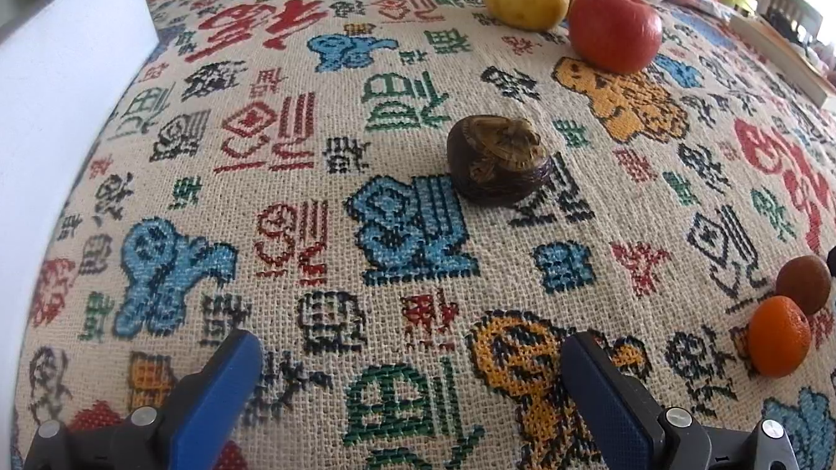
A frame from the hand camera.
Which half of the photo would you search to find the red apple, right or left?

right

If the red apple swapped spots with whatever lies at the centre of the frame, would the centre item head right or left?

right

